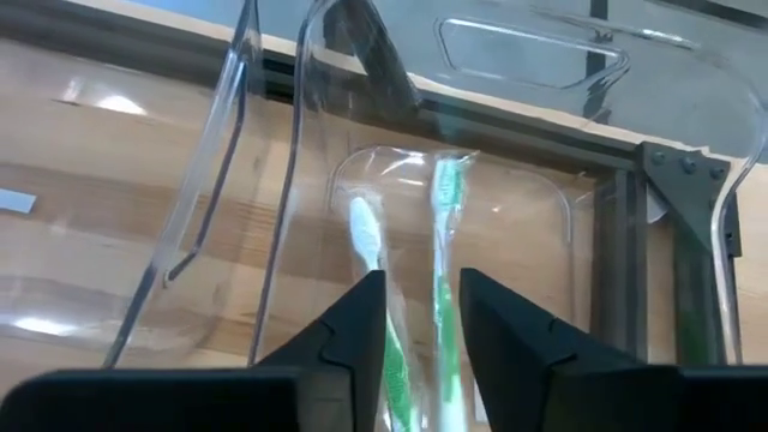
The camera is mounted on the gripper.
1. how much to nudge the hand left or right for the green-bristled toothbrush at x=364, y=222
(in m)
left by 0.025
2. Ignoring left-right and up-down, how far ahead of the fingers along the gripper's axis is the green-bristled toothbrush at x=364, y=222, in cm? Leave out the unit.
9.6
